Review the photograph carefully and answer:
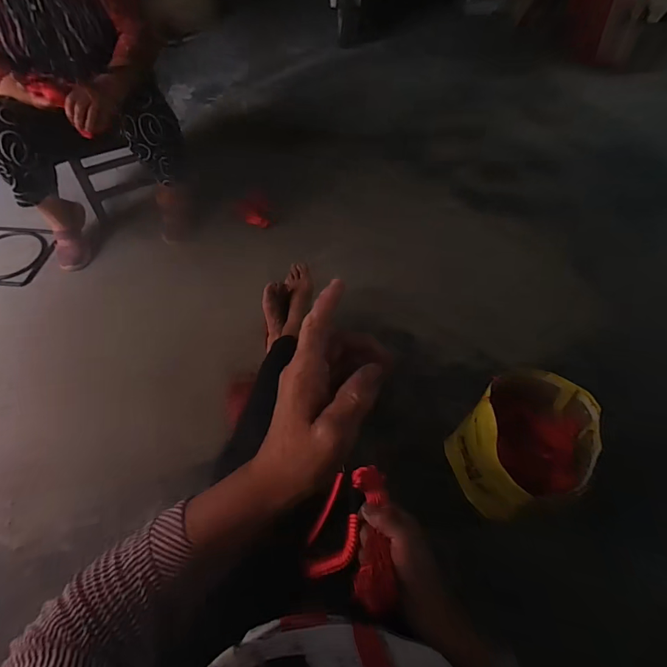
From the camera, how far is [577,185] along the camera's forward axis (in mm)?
1129

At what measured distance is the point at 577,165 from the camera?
111.9 cm

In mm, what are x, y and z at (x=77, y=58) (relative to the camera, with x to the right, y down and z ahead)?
(-665, -717, 1007)

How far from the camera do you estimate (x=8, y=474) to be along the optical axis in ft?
2.86

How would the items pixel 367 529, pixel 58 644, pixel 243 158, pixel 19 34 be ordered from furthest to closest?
pixel 243 158 > pixel 19 34 > pixel 367 529 > pixel 58 644

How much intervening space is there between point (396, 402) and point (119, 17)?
1.20m

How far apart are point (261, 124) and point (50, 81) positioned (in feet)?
3.88

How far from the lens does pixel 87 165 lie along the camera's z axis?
1.27m

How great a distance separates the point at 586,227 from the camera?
111.5cm

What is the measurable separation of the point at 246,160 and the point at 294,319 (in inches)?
51.07

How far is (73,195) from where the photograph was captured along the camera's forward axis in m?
1.26

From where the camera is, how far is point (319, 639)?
1.289ft

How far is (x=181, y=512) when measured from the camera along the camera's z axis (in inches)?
11.86

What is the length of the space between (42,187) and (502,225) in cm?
136.3

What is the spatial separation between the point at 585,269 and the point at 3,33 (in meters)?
1.61

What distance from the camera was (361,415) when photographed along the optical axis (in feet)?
0.89

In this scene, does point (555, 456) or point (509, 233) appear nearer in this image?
point (555, 456)

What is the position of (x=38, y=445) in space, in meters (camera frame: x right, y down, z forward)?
(-0.681, 0.257, 0.908)

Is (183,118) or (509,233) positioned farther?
(183,118)

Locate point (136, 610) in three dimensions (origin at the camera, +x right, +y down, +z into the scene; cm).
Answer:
(-14.0, 19.6, 28.4)

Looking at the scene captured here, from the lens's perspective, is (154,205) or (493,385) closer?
(493,385)

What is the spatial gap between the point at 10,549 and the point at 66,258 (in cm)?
83.8

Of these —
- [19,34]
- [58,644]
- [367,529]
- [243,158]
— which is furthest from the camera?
[243,158]
